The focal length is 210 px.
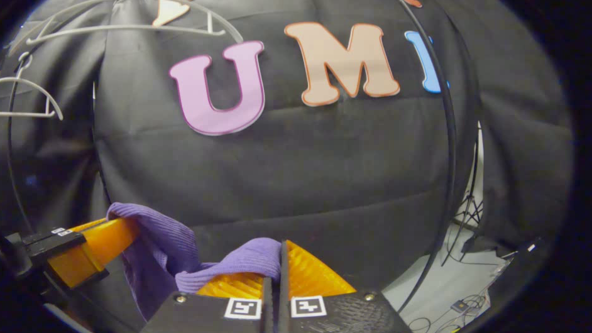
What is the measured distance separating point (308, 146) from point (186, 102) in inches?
15.39

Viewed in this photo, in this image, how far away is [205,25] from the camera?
0.444 meters

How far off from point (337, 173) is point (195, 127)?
0.438 m

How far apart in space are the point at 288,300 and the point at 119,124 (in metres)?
0.700

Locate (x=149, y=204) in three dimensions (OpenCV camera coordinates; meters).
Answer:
(-0.456, 0.143, 0.501)

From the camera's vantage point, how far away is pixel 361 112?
0.553 meters

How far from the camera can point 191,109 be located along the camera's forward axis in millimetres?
502

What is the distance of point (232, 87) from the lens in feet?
1.657

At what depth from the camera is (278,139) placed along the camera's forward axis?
21.43 inches

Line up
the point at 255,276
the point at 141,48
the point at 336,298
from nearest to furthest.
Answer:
the point at 336,298 → the point at 255,276 → the point at 141,48

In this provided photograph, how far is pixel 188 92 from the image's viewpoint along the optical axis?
19.40 inches

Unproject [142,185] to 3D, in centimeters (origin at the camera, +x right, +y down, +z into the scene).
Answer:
(-47.3, 7.1, 48.8)

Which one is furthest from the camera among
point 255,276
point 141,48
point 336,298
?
point 141,48

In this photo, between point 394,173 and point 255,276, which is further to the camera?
point 394,173

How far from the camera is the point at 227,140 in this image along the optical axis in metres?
0.527

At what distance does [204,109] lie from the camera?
507 millimetres

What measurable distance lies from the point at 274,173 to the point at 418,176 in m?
0.491

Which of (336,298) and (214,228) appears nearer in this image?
(336,298)

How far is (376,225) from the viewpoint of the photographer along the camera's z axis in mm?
629

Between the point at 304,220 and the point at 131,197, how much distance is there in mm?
565

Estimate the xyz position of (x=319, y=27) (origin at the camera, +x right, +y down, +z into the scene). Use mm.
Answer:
(85, -464, 461)

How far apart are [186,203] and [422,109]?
84.3 cm
